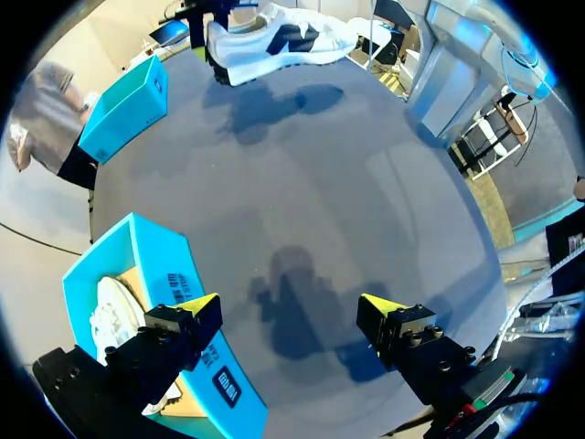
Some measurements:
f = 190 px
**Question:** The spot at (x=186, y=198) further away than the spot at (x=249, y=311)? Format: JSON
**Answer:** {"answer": true}

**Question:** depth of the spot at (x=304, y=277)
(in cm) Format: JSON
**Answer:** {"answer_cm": 29.7}

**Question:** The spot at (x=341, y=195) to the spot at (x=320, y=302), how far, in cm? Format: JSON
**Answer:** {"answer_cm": 18.6}

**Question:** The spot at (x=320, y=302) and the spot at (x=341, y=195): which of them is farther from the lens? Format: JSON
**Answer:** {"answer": "spot at (x=341, y=195)"}

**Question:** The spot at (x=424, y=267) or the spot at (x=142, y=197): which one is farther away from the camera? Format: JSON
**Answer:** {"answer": "spot at (x=142, y=197)"}

